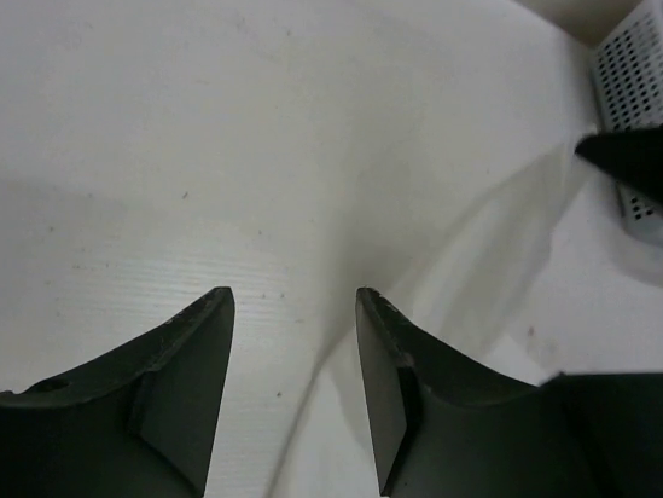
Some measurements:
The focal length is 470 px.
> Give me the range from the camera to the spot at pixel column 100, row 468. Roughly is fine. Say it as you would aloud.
Six centimetres
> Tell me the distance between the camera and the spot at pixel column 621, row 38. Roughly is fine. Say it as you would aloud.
Sixty-two centimetres
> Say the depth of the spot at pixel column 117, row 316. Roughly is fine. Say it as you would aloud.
Twenty-five centimetres
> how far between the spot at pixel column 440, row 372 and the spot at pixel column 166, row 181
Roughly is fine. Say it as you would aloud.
Twenty-five centimetres
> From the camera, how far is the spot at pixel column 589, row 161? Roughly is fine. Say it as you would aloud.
Twenty-seven centimetres
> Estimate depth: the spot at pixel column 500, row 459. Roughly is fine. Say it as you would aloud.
Five centimetres
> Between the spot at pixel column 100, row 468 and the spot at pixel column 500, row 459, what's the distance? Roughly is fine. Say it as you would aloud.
Five centimetres
